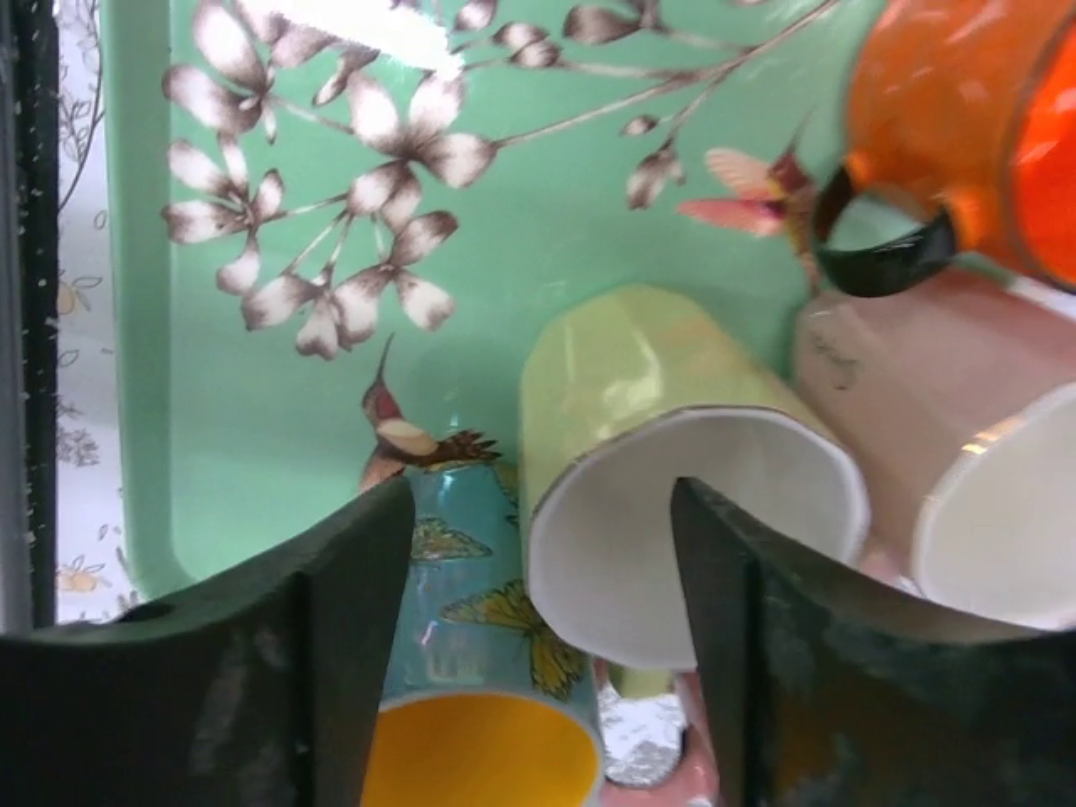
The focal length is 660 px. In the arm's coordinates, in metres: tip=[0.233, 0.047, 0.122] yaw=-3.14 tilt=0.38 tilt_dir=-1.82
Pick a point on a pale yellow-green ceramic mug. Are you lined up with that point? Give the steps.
Pale yellow-green ceramic mug: pixel (641, 395)
Spot straight below the gripper: (535, 489)
Offset right in the image ≈ 0.024 m
Offset up in the image ≈ 0.020 m
Image right, in the arm's axes = (cos(yaw), sin(yaw)) = (cos(-3.14), sin(-3.14)) = (-1.000, -0.002)
Image up, in the arm's axes = (-sin(yaw), cos(yaw)) = (0.002, -1.000)
Move = offset right × image right + offset up × image up = 0.024 × (-1.000, -0.002) + 0.020 × (0.002, -1.000) = (-0.024, -0.020) m
New position = tip + move = (0.233, 0.047) + (-0.024, -0.020) = (0.209, 0.027) m
Length of the move = √((-0.024)² + (-0.020)²) = 0.031 m
Lined up (within 0.02 m)? 0.031 ≥ 0.02, so no
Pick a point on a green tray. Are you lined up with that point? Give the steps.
Green tray: pixel (247, 432)
Spot straight below the gripper: (535, 489)
Offset right in the image ≈ -0.105 m
Offset up in the image ≈ -0.044 m, ignoring height (the point only appears above the landing spot because of the viewpoint)
Image right, in the arm's axes = (cos(yaw), sin(yaw)) = (cos(-3.14), sin(-3.14)) = (-1.000, -0.002)
Image up, in the arm's axes = (-sin(yaw), cos(yaw)) = (0.002, -1.000)
Move = offset right × image right + offset up × image up = -0.105 × (-1.000, -0.002) + (-0.044) × (0.002, -1.000) = (0.105, 0.044) m
New position = tip + move = (0.233, 0.047) + (0.105, 0.044) = (0.338, 0.091) m
Length of the move = √(0.105² + 0.044²) = 0.114 m
Lined up (within 0.02 m)? 0.114 ≥ 0.02, so no
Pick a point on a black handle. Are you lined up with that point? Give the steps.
Black handle: pixel (883, 269)
Spot straight below the gripper: (535, 489)
Offset right in the image ≈ 0.094 m
Offset up in the image ≈ 0.039 m
Image right, in the arm's axes = (cos(yaw), sin(yaw)) = (cos(-3.14), sin(-3.14)) = (-1.000, -0.002)
Image up, in the arm's axes = (-sin(yaw), cos(yaw)) = (0.002, -1.000)
Move = offset right × image right + offset up × image up = 0.094 × (-1.000, -0.002) + 0.039 × (0.002, -1.000) = (-0.094, -0.039) m
New position = tip + move = (0.233, 0.047) + (-0.094, -0.039) = (0.139, 0.008) m
Length of the move = √((-0.094)² + (-0.039)²) = 0.102 m
Lined up (within 0.02 m)? 0.102 ≥ 0.02, so no
